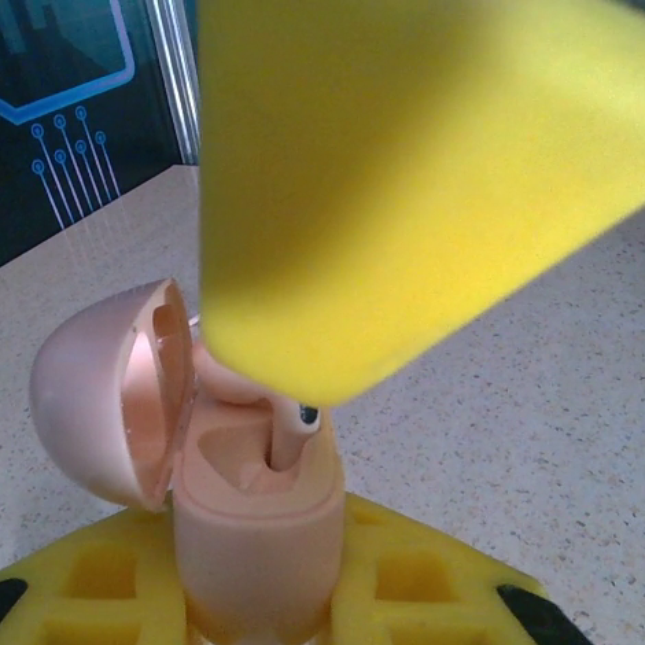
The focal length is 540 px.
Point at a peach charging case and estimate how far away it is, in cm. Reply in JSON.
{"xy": [122, 417], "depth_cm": 5.9}
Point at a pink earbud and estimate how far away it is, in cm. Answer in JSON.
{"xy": [297, 421], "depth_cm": 6.3}
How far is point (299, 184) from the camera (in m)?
0.037
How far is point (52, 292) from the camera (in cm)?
56.8
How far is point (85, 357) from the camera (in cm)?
6.1
